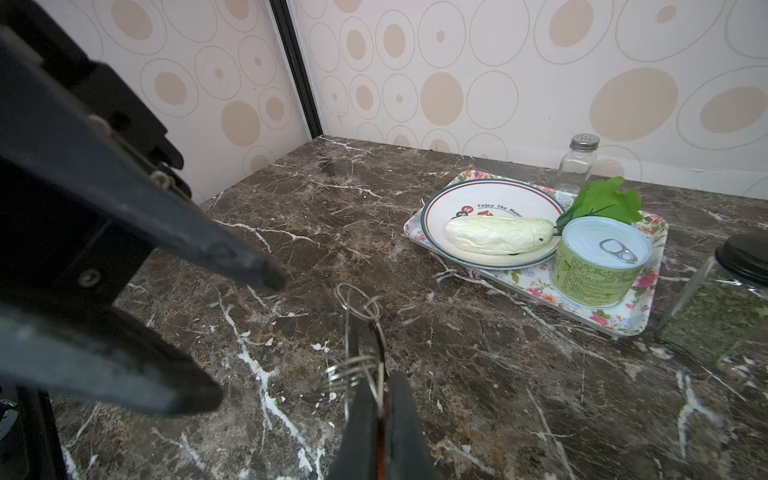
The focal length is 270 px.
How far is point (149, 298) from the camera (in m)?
0.416
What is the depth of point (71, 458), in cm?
26.7
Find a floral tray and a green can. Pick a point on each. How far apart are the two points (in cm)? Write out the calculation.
Floral tray: pixel (622, 321), depth ≈ 27.8 cm
Green can: pixel (604, 251), depth ≈ 27.0 cm
Offset in the image plane ≈ 7.3 cm
Depth offset = 27.8 − 27.0 = 0.8 cm
Total distance = √(offset in the image plane² + depth offset²) = √(7.3² + 0.8²) = 7.3 cm
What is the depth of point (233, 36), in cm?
64.3
